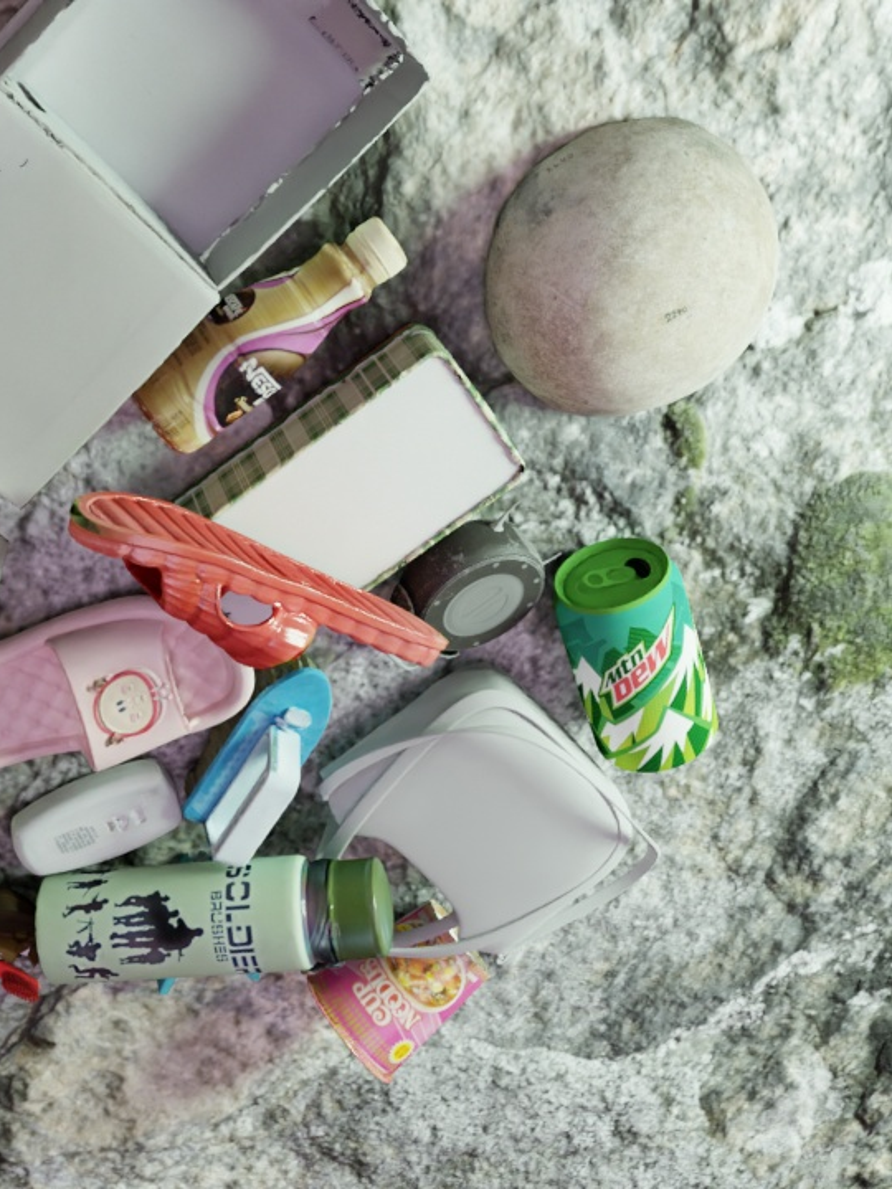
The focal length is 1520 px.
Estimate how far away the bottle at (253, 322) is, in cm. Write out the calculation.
Opposite edges: (157, 434), (379, 217)
True size across the line of sight ≈ 17.2 cm
Apparent size = √((379 - 157)² + (434 - 217)²) = 310 px
Distance from the camera = focal length · true size / apparent size = 1520 · 17.2 / 310 = 84.3 cm
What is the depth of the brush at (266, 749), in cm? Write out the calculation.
Opposite edges: (322, 672), (211, 857)
True size across the line of sight ≈ 14.0 cm
Apparent size = √((322 - 211)² + (857 - 672)²) = 216 px
Distance from the camera = focal length · true size / apparent size = 1520 · 14.0 / 216 = 98.5 cm
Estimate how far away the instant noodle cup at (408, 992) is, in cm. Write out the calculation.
Opposite edges: (350, 1052), (478, 956)
True size across the line of sight ≈ 11.8 cm
Apparent size = √((478 - 350)² + (1052 - 956)²) = 160 px
Distance from the camera = focal length · true size / apparent size = 1520 · 11.8 / 160 = 112.1 cm
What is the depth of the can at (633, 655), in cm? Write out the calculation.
Opposite edges: (600, 540), (671, 769)
True size across the line of sight ≈ 15.7 cm
Apparent size = √((671 - 600)² + (769 - 540)²) = 240 px
Distance from the camera = focal length · true size / apparent size = 1520 · 15.7 / 240 = 99.4 cm
